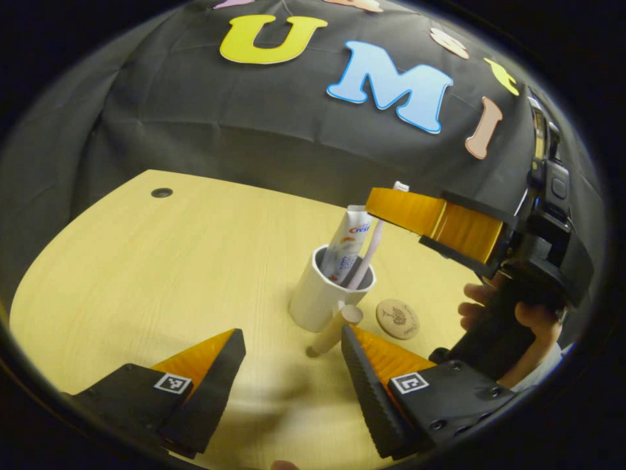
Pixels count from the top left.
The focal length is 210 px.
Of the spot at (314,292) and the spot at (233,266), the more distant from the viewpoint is the spot at (233,266).
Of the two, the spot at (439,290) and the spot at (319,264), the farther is the spot at (439,290).
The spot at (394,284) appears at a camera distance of 43.0 cm.
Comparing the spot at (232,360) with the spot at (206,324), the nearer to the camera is the spot at (232,360).
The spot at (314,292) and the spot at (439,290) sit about 42.8 cm from each other.
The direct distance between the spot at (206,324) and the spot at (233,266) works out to 12.8 cm.
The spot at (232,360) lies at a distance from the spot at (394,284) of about 40.0 cm.
